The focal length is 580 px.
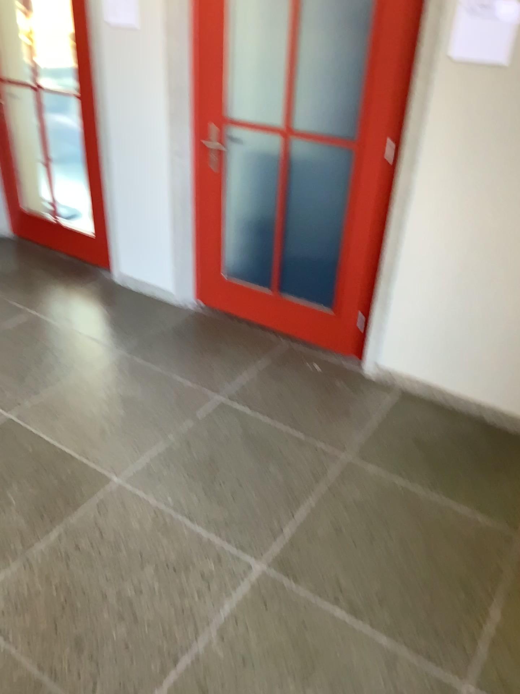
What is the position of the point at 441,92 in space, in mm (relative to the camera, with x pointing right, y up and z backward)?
(727, 984, -2291)

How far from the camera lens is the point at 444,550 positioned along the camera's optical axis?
2.09m

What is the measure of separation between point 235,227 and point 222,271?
29 cm

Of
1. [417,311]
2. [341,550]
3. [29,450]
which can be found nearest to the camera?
[341,550]

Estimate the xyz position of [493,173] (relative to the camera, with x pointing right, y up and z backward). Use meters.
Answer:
(0.93, 0.66, -2.29)

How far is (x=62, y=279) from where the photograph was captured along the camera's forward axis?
3.82 metres

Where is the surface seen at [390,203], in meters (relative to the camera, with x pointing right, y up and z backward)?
(0.59, 0.62, -2.61)

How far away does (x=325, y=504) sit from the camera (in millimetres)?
2254

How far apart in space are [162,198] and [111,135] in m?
0.46

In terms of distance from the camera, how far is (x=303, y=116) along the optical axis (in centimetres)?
385

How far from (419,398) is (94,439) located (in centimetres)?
156

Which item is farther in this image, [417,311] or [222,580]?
[417,311]

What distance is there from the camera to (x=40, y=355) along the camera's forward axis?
304 centimetres

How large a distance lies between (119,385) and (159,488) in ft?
2.44

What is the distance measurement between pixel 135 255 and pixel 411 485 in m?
2.23

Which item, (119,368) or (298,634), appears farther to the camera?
(119,368)

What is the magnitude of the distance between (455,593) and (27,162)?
3.84 m

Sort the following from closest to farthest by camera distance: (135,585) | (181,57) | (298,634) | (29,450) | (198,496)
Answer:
1. (298,634)
2. (135,585)
3. (198,496)
4. (29,450)
5. (181,57)

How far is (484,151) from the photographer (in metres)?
2.28

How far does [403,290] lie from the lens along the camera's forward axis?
2.73 m

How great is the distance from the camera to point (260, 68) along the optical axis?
149 inches

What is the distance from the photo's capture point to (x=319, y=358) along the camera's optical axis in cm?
315

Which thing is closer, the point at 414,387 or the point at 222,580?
the point at 222,580
